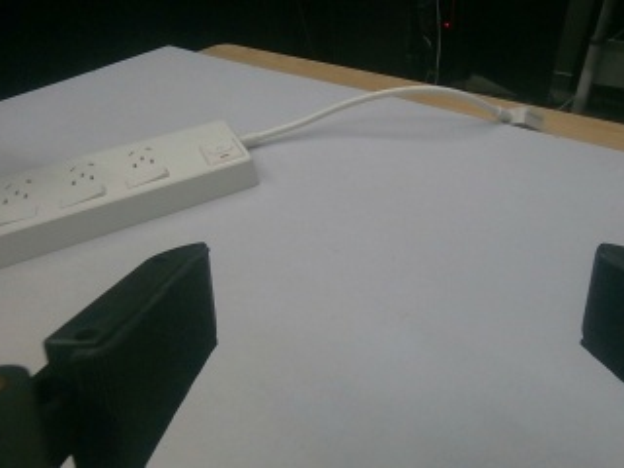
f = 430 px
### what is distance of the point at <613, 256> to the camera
80 mm.

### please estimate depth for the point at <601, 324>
83 mm.

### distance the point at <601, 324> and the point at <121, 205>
306 mm.

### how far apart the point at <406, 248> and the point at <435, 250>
19 mm.

